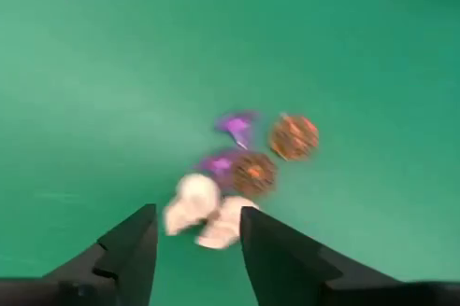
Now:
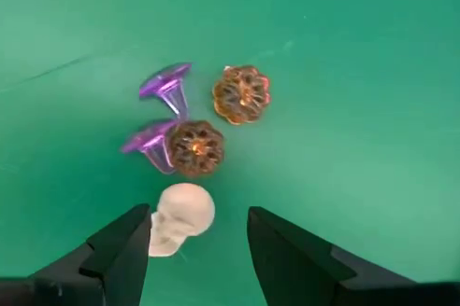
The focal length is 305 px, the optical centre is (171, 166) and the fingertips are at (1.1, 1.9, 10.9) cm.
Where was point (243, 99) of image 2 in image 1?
[295, 139]
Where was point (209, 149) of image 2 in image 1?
[263, 175]
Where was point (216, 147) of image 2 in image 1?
[269, 174]
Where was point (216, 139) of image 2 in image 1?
[270, 168]
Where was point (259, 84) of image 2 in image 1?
[308, 129]
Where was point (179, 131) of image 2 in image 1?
[240, 157]
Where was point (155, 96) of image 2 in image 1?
[226, 130]
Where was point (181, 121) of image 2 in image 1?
[244, 151]
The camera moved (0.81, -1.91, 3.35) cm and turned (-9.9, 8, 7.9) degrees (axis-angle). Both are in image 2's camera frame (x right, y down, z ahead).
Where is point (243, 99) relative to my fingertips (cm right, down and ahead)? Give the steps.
Same point in image 1: (295, 139)
Lens distortion: small
Corrected for the turn = (295, 139) rotated by (9.9, -8, -7.9) degrees = (243, 73)
Parallax in y = 73 - 99 = -26 px
Pixels from centre = 73 - 166 = -93 px
Depth = (focal length * move down - pixels from centre * move ahead) / parallax = (305 * (-1.91) - (-93) * 3.35) / (-26) = (-582.55 - (-311.55)) / (-26) = -271 / (-26) = 10.4 cm
Right of the camera = (x - centre x) * depth / focal length = (243 - 171) * 10.4 / 305 = 2.5 cm
Down from the camera = (y - centre y) * depth / focal length = (99 - 166) * 10.4 / 305 = -2.3 cm
From the fingertips = (right, down, depth) - fingertips = (2.5, -2.3, 10.4) - (1.1, 1.9, 10.9) = (1.4, -4.2, -0.5) cm
Between the fingers? no
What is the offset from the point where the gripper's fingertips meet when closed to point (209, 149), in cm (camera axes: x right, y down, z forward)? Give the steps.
Same point in image 1: (263, 175)
Lens distortion: small
Corrected for the turn = (263, 175) rotated by (9.9, -8, -7.9) degrees = (216, 113)
Parallax in y = 113 - 149 = -36 px
Pixels from centre = 113 - 166 = -53 px
Depth = (focal length * move down - pixels from centre * move ahead) / parallax = (305 * (-1.91) - (-53) * 3.35) / (-36) = (-582.55 - (-177.55)) / (-36) = -405 / (-36) = 11.2 cm
Right of the camera = (x - centre x) * depth / focal length = (209 - 171) * 11.2 / 305 = 1.4 cm
Down from the camera = (y - centre y) * depth / focal length = (149 - 166) * 11.2 / 305 = -0.6 cm
From the fingertips = (right, down, depth) - fingertips = (1.4, -0.6, 11.2) - (1.1, 1.9, 10.9) = (0.3, -2.5, 0.3) cm
Between the fingers? no
